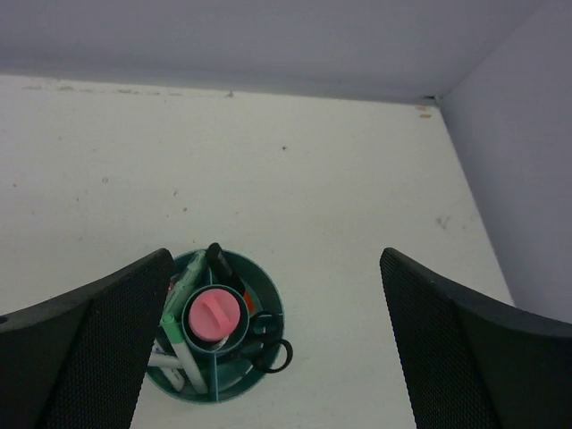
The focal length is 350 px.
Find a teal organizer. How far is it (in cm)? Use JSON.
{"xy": [229, 379], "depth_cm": 35.5}
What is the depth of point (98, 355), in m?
0.093
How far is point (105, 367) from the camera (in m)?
0.097
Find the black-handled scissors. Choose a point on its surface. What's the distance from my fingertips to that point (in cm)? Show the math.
Where the fingertips would meet: pixel (272, 274), depth ≈ 14.8 cm
Black-handled scissors: pixel (266, 339), depth ≈ 34.7 cm
Forward = object depth - fingertip depth = 34.7 - 14.8 = 19.9 cm
Right of the fingertips ≈ -1.7 cm
Down from the fingertips ≈ 9.7 cm
Distance = sqrt(forward^2 + right^2 + down^2) = sqrt(19.9^2 + (-1.7)^2 + 9.7^2) = 22.2 cm
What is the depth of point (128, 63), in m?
0.525
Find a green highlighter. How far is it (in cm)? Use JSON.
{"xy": [183, 288], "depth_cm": 34.7}
